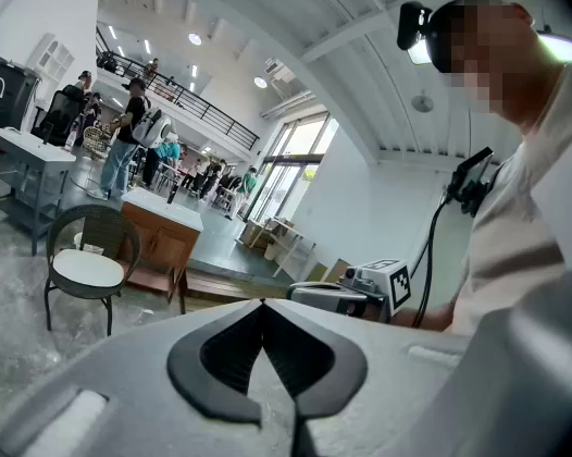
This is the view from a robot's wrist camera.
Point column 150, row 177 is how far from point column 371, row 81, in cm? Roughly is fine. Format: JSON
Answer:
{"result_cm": 413}
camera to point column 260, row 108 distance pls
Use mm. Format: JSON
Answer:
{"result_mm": 5977}
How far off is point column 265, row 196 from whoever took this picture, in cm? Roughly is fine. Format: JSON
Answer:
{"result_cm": 538}
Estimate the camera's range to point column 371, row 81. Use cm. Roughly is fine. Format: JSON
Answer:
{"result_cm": 139}
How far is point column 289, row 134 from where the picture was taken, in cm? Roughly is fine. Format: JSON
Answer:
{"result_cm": 555}
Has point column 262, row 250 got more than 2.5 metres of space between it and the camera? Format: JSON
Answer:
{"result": true}
